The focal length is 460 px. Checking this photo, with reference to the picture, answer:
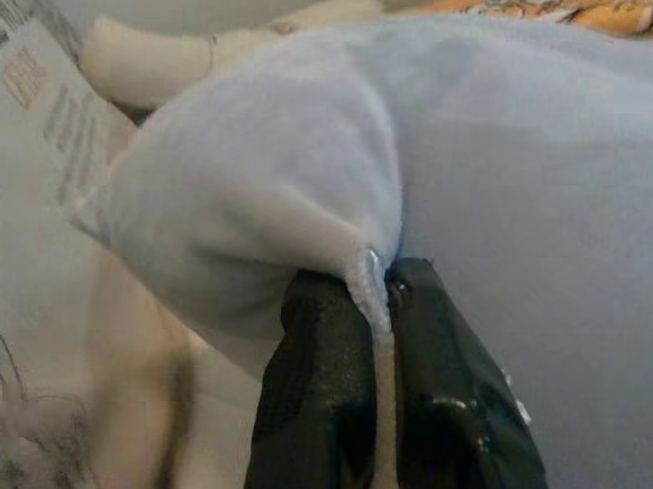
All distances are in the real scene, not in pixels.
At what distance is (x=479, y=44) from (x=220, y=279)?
10.5 centimetres

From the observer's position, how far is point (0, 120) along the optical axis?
0.390 m

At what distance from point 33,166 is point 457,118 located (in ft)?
1.329

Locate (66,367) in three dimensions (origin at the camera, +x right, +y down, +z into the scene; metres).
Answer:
(-0.157, 0.074, 0.278)

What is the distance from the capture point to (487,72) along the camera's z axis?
0.131 metres

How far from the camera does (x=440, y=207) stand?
0.111 metres

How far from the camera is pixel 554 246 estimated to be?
10.0 cm

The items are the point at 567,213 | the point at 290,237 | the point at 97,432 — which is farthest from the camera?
the point at 97,432

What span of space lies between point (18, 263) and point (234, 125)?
0.868 ft

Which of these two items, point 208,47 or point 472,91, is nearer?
point 472,91

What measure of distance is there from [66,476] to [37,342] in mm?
81

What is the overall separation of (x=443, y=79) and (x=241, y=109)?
0.061 meters

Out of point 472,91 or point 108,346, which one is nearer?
point 472,91

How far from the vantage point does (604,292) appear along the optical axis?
0.303 ft

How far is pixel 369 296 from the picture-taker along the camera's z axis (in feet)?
0.241

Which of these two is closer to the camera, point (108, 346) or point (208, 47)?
point (108, 346)

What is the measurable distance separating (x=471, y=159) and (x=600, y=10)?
950mm

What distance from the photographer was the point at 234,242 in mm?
93

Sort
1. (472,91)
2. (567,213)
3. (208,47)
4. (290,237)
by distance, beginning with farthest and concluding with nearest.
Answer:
(208,47) → (472,91) → (567,213) → (290,237)

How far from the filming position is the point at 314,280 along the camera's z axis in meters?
0.079

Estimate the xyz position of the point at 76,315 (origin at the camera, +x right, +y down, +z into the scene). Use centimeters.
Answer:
(-17.7, 5.0, 32.7)

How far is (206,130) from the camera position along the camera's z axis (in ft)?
0.338

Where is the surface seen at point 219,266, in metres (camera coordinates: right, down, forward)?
(-0.023, 0.005, 0.101)
